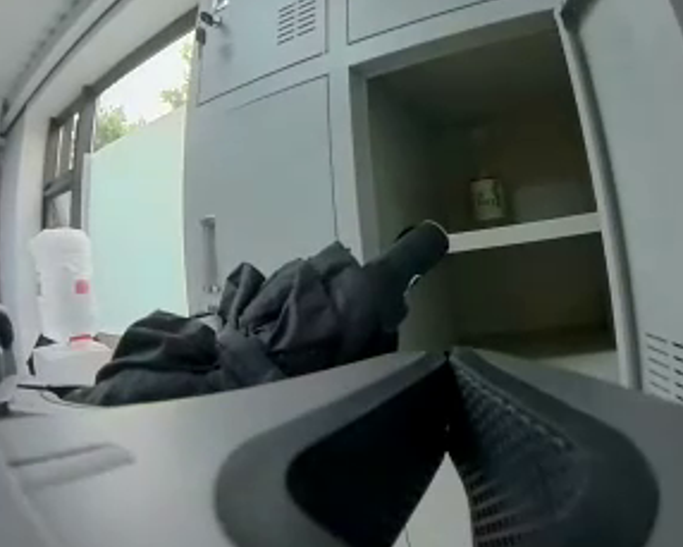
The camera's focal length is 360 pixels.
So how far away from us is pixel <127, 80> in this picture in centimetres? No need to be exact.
230
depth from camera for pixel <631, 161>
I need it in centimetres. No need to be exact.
20
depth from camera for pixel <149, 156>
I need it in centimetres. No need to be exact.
210
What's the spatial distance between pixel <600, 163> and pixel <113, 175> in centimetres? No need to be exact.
289
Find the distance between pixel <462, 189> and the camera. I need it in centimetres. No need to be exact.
68
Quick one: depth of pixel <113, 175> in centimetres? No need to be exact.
242
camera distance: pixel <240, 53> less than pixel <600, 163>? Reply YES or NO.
NO
